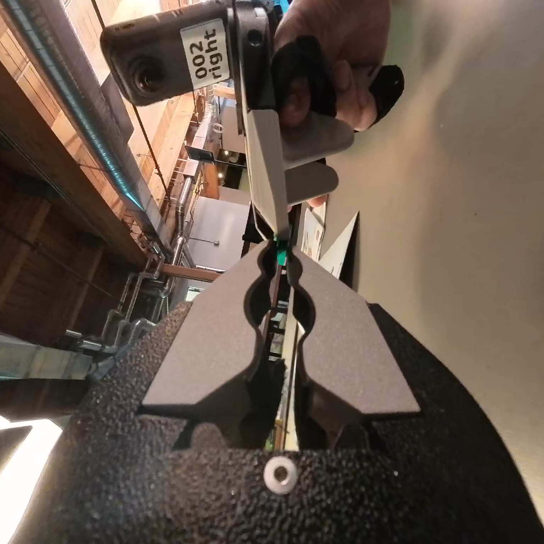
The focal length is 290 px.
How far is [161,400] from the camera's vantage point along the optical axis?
0.065 metres

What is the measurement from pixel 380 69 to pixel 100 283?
533.1cm

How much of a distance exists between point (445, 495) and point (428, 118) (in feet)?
0.677

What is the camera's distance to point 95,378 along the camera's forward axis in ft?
13.679

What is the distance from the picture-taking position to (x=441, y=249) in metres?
0.144

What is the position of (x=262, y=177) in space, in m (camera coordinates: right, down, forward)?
(-0.004, -0.046, 0.142)

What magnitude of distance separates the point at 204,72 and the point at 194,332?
0.210 meters

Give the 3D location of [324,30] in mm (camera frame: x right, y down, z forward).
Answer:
(31, -142, 170)

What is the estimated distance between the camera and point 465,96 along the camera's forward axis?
0.149 meters

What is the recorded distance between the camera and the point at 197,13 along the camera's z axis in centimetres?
18.7

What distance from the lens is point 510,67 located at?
4.78 inches

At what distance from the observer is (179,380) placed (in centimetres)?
7.0

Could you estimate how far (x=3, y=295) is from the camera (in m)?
2.717

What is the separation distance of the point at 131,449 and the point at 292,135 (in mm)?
148

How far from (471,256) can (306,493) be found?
0.390ft

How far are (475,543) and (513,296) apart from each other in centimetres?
8.6

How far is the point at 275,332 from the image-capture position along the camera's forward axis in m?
2.684

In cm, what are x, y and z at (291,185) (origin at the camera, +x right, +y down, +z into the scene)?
(1.3, -5.6, 18.7)
